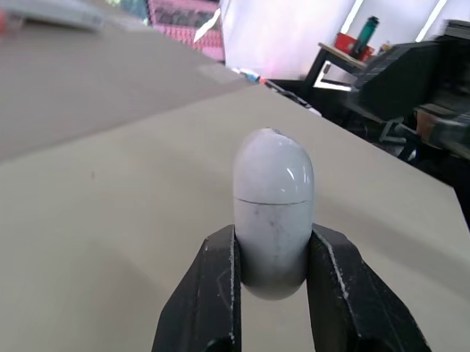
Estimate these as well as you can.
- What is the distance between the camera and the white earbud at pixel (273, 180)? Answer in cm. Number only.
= 7.8
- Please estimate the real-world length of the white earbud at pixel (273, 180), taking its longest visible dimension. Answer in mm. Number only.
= 42
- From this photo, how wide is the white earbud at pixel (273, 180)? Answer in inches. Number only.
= 0.7
